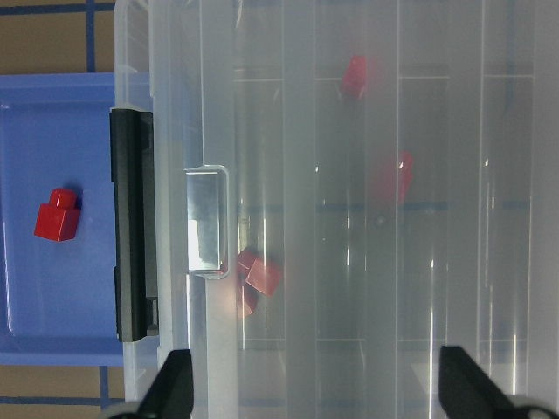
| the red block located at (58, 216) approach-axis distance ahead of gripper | 29.1 cm. |
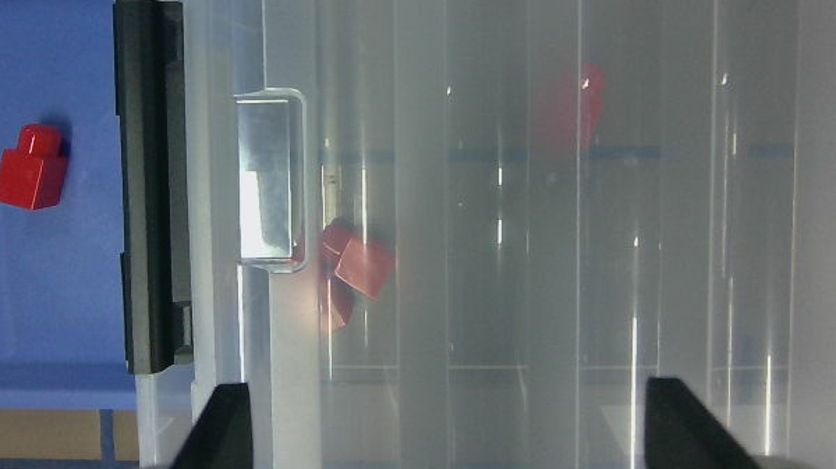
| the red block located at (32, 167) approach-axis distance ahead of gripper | 28.8 cm. |
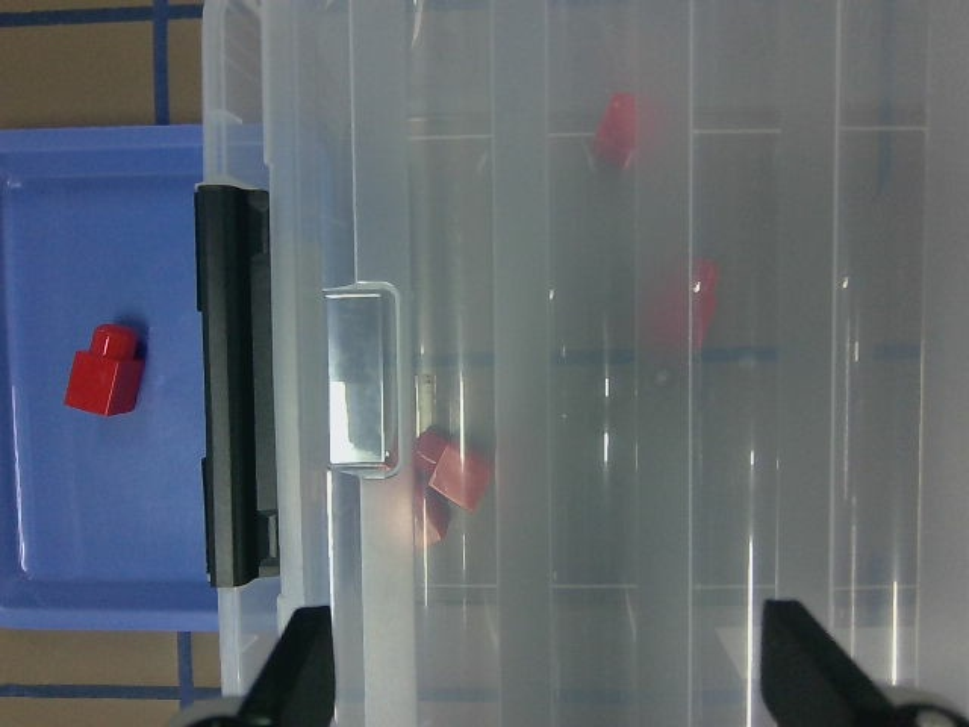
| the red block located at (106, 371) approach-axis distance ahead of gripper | 29.5 cm. |
